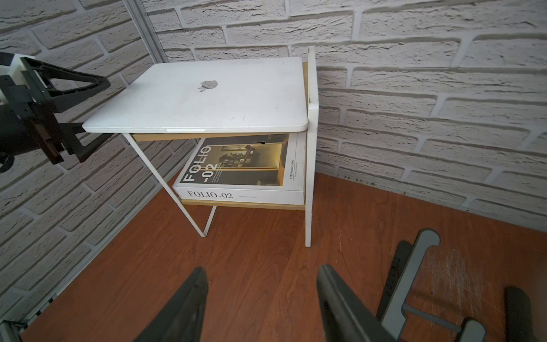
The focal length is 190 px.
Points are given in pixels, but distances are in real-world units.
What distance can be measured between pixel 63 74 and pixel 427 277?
2.301 feet

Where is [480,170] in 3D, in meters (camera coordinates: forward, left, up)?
(0.418, -0.472, -0.005)

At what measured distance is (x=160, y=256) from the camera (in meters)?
0.539

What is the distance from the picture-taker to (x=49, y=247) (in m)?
0.528

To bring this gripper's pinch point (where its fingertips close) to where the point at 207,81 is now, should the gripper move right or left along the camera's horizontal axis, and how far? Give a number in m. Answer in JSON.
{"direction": "left", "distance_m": 0.096}

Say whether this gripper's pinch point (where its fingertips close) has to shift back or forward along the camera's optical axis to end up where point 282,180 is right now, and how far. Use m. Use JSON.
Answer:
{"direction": "forward", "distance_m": 0.268}

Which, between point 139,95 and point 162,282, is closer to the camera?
point 139,95

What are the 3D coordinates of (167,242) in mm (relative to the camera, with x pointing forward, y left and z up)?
(563, 283, -205)

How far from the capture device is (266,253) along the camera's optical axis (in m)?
0.489

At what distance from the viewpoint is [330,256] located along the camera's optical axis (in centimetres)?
45.6

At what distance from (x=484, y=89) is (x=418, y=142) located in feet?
0.439

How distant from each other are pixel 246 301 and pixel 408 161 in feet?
1.646

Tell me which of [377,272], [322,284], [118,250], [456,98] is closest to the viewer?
[322,284]

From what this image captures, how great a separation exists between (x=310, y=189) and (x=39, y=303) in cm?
80.1

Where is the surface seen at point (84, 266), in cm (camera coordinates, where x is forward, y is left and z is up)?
(60.6, 56.7, -28.9)

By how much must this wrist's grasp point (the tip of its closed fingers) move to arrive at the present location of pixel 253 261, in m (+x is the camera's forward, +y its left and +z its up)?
(0.387, 0.029, -0.169)

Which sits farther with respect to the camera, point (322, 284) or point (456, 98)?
point (456, 98)

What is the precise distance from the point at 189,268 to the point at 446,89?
67.3 centimetres

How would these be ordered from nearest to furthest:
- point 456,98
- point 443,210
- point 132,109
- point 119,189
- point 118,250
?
point 132,109, point 456,98, point 443,210, point 118,250, point 119,189

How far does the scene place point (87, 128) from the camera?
0.274 metres

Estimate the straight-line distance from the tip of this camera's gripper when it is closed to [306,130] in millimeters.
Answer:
184

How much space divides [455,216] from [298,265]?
15.56 inches

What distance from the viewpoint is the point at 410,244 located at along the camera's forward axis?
1.434 feet

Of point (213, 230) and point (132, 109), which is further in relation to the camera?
point (213, 230)

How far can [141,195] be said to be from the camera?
0.729m

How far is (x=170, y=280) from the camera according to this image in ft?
1.603

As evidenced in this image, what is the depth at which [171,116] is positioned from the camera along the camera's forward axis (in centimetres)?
26.2
